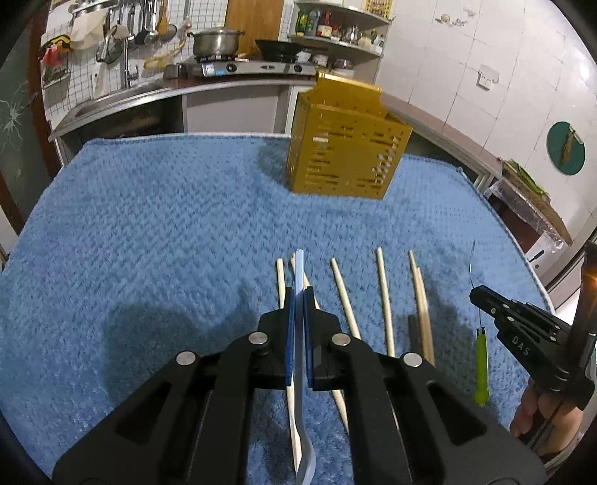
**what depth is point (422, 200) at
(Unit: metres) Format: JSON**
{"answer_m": 0.381}

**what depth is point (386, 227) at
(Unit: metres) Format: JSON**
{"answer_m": 0.306}

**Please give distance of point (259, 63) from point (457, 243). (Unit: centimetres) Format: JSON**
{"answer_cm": 115.8}

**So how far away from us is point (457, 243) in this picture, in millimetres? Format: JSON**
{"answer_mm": 320}

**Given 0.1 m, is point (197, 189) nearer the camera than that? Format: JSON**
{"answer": false}

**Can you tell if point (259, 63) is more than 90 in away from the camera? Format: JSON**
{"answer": false}

